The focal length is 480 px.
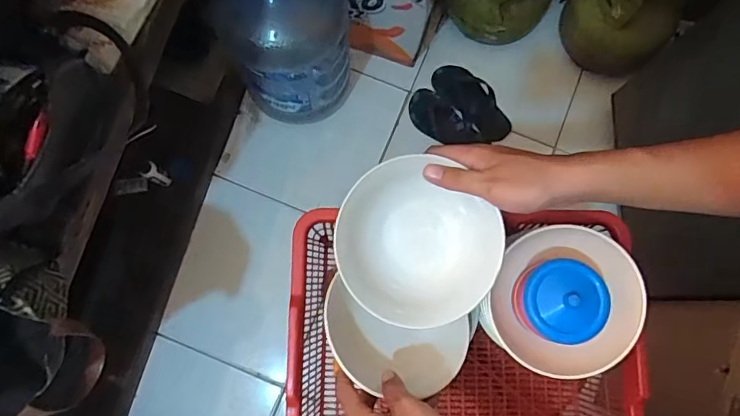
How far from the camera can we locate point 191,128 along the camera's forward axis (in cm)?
119.7

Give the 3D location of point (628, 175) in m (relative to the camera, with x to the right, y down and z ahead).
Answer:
(0.205, -0.026, 0.383)

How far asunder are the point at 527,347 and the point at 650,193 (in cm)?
19.5

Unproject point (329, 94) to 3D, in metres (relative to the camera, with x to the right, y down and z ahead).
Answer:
(-0.093, -0.259, 1.102)

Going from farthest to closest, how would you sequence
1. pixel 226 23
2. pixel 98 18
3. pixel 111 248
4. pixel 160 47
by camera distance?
pixel 111 248 > pixel 226 23 > pixel 160 47 > pixel 98 18

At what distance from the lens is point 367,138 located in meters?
1.32

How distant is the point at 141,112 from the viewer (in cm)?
82.6

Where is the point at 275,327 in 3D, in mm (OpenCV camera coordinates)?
(-228, 289, 1167)

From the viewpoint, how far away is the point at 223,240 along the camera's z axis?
129.1cm

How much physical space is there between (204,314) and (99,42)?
66.3 centimetres

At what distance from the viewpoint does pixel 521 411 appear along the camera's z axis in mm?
617

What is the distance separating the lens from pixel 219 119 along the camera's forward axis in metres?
1.23

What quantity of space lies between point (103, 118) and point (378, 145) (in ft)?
2.45

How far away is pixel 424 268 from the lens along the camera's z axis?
483 millimetres

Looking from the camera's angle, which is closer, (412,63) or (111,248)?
(111,248)

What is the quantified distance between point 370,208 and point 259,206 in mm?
784

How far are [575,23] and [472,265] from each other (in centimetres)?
93.8

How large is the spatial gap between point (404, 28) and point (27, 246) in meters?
0.86

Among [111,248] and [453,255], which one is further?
[111,248]

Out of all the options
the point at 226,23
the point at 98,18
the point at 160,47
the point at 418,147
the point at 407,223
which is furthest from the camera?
the point at 418,147

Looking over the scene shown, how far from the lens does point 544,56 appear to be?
1.28 metres

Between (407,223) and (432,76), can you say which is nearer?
(407,223)

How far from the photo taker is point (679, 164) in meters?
0.37
